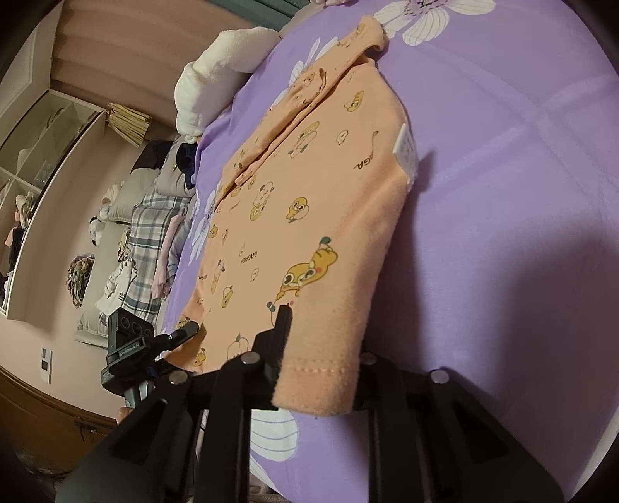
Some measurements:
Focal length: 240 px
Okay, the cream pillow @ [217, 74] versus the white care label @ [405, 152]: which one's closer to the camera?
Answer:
The white care label.
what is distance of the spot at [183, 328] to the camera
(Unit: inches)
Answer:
9.9 in.
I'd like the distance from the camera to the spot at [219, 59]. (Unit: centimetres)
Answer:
41.5 cm.
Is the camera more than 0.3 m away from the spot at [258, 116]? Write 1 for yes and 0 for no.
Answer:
1
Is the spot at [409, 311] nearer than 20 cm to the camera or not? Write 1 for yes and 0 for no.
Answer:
1
